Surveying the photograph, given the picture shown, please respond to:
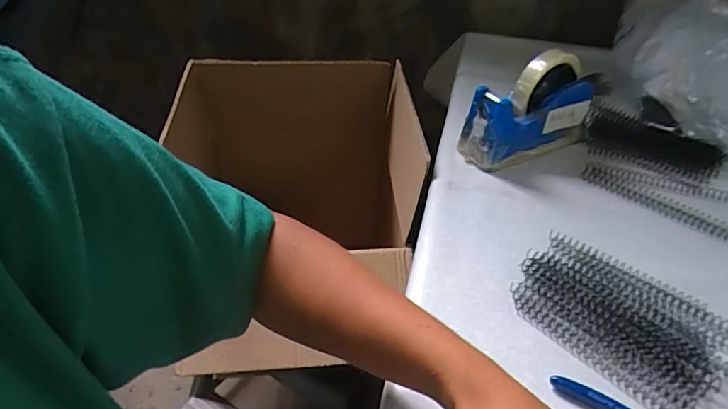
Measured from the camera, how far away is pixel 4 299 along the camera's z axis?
0.577 feet

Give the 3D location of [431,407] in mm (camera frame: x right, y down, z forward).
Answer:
(48, 145, 354)

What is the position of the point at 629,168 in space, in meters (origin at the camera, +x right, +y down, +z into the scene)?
(0.317, -0.043, 0.592)

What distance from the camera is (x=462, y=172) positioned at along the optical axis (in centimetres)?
58.9

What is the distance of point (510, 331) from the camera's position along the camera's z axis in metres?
0.412

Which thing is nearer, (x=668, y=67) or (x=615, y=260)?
(x=615, y=260)

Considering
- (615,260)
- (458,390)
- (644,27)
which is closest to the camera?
(458,390)

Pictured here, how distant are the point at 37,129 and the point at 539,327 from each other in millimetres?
381

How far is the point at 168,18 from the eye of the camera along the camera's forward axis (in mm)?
1112

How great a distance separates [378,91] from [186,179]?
515 millimetres

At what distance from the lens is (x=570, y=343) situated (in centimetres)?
40.7

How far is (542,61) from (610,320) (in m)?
0.294

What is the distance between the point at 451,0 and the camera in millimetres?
940

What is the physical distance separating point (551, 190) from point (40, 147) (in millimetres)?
500

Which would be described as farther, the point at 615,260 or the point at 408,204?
the point at 408,204

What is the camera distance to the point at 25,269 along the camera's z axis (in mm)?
182

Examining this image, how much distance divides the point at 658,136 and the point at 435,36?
534 mm

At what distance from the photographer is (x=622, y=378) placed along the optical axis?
38.3cm

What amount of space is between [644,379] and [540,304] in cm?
9.4

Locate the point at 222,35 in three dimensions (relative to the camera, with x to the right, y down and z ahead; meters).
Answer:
(-0.315, -0.377, 1.103)

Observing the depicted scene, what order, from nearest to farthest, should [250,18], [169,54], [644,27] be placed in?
[644,27], [250,18], [169,54]

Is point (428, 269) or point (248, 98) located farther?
point (248, 98)

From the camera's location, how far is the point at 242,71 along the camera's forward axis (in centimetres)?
75.5
